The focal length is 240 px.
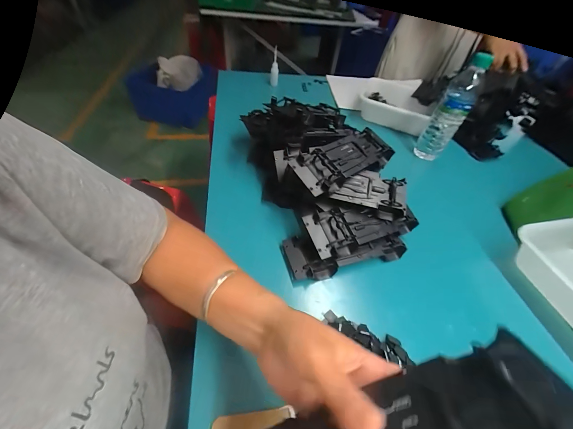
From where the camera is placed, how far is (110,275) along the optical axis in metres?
0.236

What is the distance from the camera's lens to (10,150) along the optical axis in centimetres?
16.0

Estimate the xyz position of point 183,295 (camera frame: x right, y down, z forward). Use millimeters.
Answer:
(-117, 92, 274)

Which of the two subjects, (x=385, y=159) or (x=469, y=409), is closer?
(x=469, y=409)

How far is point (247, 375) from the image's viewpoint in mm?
284

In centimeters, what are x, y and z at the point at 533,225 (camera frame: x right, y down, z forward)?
(41.6, 1.9, 40.6)

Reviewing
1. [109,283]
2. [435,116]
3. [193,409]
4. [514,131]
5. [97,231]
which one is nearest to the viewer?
[97,231]

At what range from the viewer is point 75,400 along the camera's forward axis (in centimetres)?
16.9

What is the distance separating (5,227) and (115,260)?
0.297 ft

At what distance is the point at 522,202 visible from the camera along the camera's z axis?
48.7cm

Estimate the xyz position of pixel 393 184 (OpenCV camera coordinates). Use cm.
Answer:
(17.4, -4.9, 39.3)

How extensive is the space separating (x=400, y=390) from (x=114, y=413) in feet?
0.725

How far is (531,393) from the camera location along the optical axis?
0.122 metres

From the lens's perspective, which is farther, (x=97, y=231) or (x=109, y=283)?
(x=109, y=283)

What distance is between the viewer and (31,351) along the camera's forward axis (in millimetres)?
154

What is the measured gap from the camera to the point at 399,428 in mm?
145

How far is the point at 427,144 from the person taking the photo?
0.605m

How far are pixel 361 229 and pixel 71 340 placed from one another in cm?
35.3

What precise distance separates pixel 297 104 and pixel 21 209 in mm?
381

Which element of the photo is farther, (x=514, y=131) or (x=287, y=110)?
(x=514, y=131)

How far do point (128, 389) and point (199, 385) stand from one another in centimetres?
8.3

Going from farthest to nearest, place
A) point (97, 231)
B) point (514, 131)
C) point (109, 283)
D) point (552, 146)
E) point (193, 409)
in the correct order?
point (514, 131), point (552, 146), point (193, 409), point (109, 283), point (97, 231)

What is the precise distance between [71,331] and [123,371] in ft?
0.199
